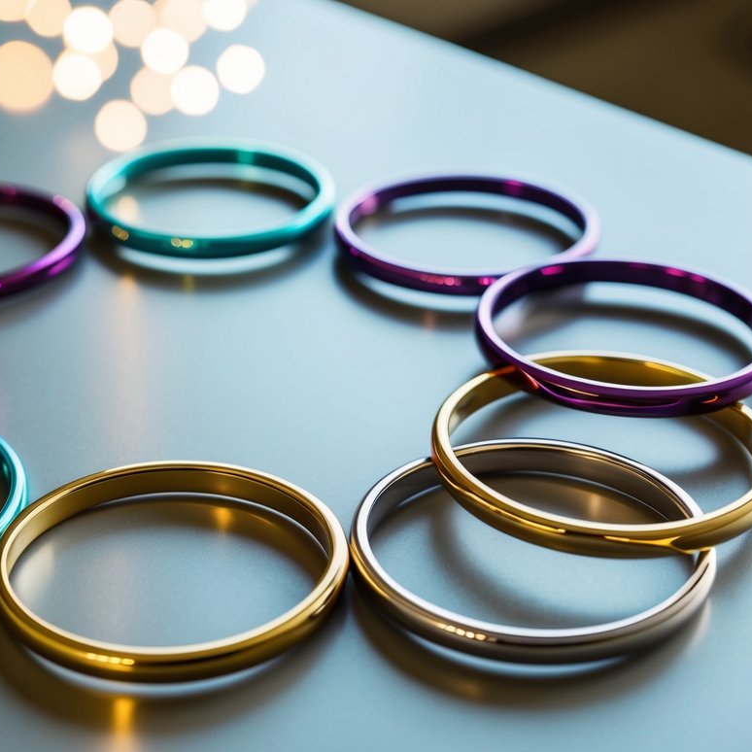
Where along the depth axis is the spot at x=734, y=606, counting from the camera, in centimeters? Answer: About 36.1 cm.
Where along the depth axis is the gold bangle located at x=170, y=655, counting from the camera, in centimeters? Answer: About 34.3 cm.
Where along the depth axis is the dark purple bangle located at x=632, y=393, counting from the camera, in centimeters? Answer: About 39.8 cm.
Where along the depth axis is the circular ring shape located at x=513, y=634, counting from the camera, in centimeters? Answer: About 34.5 cm.
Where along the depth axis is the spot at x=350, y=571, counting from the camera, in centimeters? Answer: About 37.4 cm.
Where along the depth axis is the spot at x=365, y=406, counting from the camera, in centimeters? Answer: About 42.7 cm.
